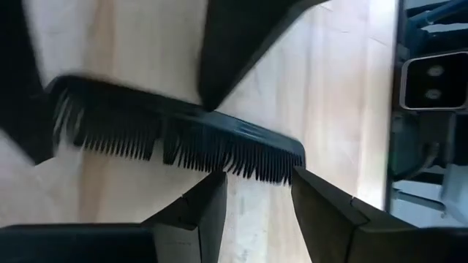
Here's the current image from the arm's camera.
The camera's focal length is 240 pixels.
| the black comb at (114,117) measured width | 3 cm. |
| length of the black comb at (114,117) | 13 cm. |
| sensor-to-black comb at (114,117) distance | 9 cm. |
